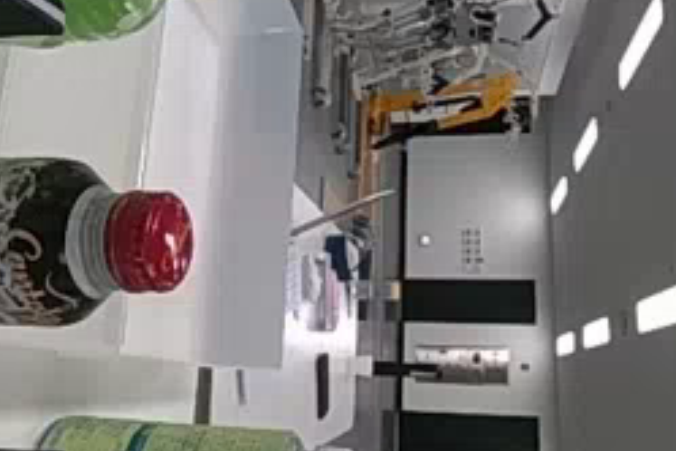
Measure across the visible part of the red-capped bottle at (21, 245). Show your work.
True size ≈ 6.3 cm
Endpoints: (21, 158), (21, 324)
Apparent size = 324 - 158 = 166 px
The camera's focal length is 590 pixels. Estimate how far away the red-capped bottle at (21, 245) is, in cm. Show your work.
Distance from the camera = focal length · true size / apparent size = 590 · 6.3 / 166 = 22.4 cm
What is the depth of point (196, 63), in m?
0.55
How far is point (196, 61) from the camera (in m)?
0.55
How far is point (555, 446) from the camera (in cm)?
981.4
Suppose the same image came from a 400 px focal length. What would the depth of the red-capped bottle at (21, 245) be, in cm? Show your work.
Distance from the camera = focal length · true size / apparent size = 400 · 6.3 / 166 = 15.2 cm
